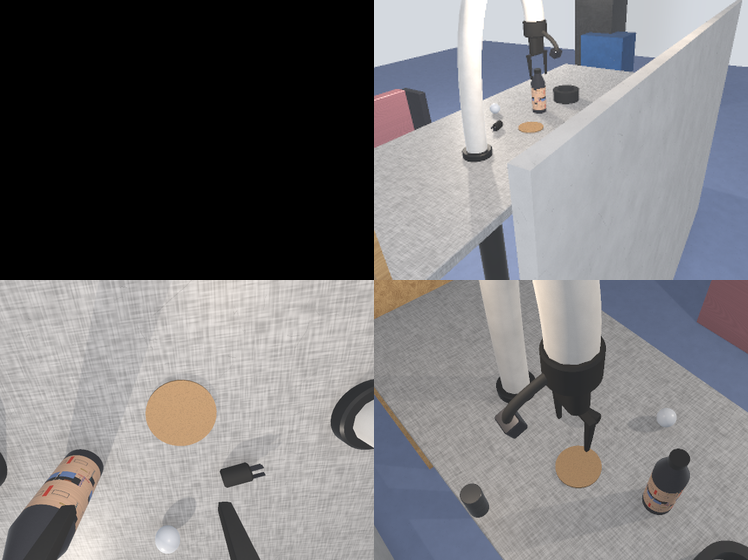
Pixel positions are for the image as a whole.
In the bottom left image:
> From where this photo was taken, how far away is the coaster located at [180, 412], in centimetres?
roughly 27.7 cm
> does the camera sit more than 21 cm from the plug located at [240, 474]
yep
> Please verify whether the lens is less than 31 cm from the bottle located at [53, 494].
yep
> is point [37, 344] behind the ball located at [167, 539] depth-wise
nope
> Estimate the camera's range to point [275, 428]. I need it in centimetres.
roughly 30.1 cm
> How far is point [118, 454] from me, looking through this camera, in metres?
roughly 0.301 m
